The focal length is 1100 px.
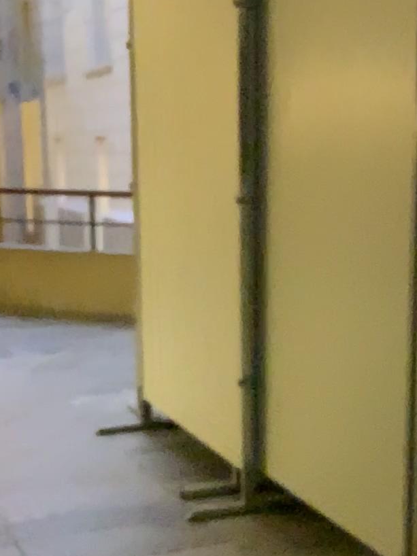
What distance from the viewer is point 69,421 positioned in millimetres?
4837

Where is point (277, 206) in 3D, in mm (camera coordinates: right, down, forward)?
(215, -216, 3386)

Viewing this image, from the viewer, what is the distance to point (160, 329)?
4.46 m

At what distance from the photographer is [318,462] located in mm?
3211

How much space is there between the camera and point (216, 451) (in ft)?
12.8

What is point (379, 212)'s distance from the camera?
2.80 meters

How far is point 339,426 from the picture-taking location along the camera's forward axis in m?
3.07

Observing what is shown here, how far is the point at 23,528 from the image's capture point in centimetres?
350

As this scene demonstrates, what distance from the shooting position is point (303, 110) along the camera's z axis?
10.5 feet

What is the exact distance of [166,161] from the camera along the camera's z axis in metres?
4.25
